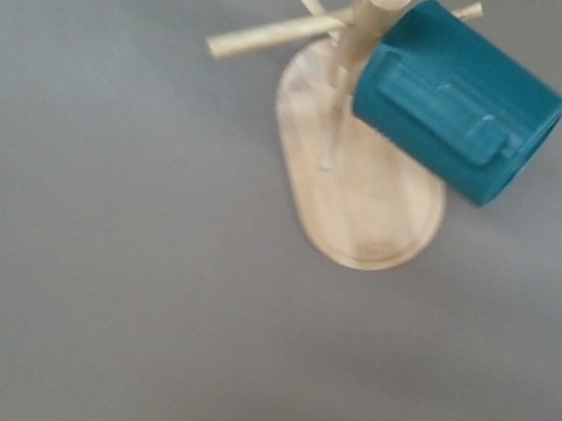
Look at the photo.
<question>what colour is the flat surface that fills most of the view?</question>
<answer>plain grey</answer>
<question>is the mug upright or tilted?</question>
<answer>tilted</answer>
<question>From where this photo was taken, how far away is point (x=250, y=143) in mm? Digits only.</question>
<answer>553</answer>
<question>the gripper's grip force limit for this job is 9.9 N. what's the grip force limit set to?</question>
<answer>the grip force limit is set to 9.9 N.</answer>
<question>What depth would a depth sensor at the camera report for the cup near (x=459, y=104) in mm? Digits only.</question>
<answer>278</answer>
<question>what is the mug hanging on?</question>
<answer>a wooden peg rack</answer>
